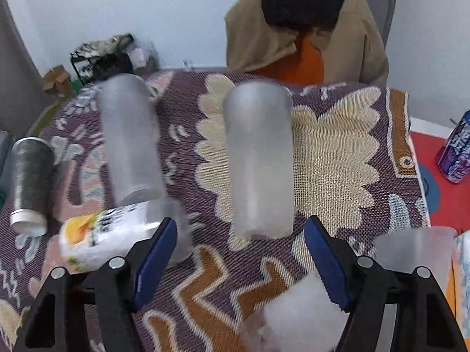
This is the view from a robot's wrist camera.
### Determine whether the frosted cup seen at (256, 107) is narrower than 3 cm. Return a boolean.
False

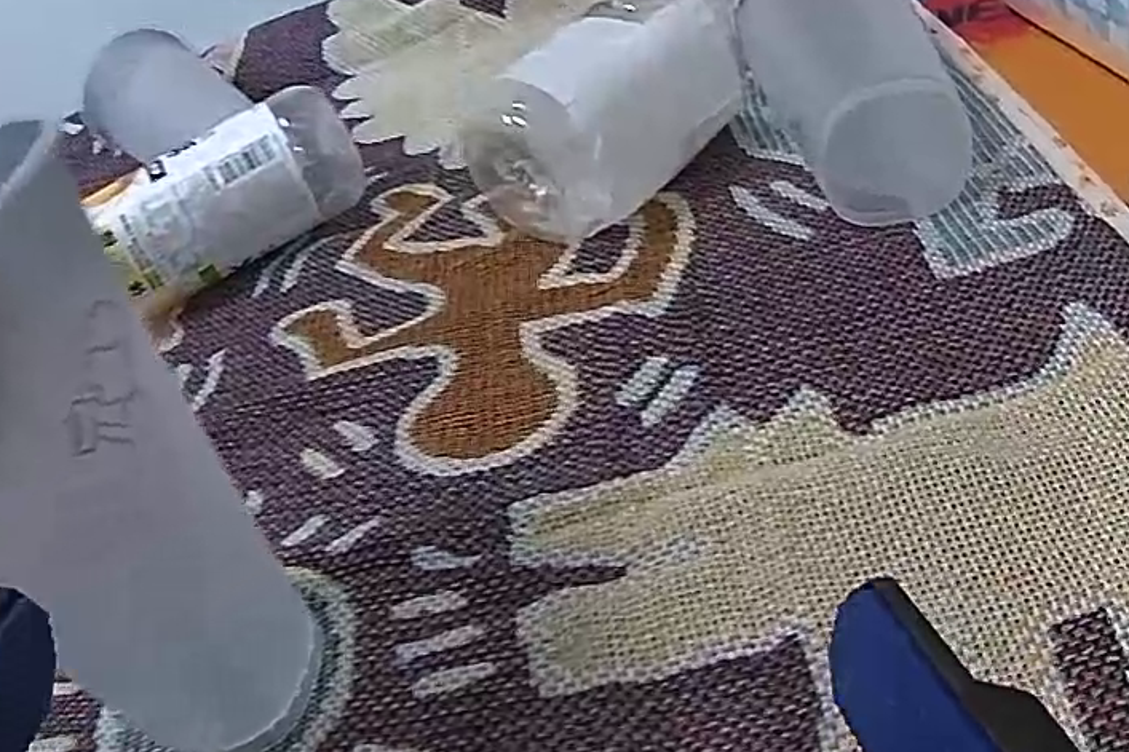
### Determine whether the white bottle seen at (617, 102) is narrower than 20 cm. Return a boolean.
True

